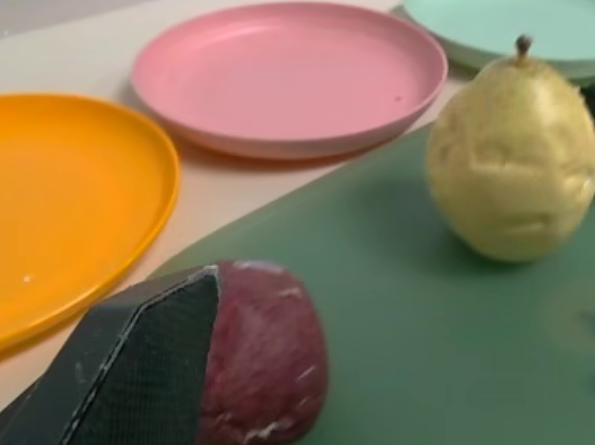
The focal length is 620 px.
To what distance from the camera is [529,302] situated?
0.24 m

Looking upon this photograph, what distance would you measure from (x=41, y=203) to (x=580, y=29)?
1.289 feet

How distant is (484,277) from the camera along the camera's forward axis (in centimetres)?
25.4

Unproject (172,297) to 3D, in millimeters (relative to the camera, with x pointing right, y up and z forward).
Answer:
(-16, -10, 84)

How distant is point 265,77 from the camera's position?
0.41 metres

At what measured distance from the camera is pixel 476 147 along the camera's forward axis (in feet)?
0.74

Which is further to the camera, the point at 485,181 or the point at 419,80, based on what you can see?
the point at 419,80

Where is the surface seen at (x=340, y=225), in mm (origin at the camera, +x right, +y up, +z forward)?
(21, -2, 289)

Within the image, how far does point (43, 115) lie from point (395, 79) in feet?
0.68

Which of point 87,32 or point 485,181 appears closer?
point 485,181

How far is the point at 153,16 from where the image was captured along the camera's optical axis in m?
0.52

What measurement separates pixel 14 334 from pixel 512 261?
0.20 meters

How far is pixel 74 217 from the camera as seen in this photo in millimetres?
304

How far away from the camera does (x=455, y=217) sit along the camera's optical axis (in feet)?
0.79

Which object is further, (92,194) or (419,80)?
(419,80)

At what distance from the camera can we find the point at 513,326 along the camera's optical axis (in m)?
0.23

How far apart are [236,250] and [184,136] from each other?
8.6 cm

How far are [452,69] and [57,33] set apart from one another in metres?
0.30

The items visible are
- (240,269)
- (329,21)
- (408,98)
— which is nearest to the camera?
(240,269)

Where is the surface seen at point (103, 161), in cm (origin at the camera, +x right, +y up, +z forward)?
(-9.9, 3.2, 33.8)

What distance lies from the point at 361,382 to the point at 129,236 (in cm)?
12.7

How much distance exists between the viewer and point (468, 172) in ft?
0.75

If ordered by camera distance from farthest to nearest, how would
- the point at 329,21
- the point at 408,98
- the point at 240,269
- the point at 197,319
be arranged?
1. the point at 329,21
2. the point at 408,98
3. the point at 240,269
4. the point at 197,319
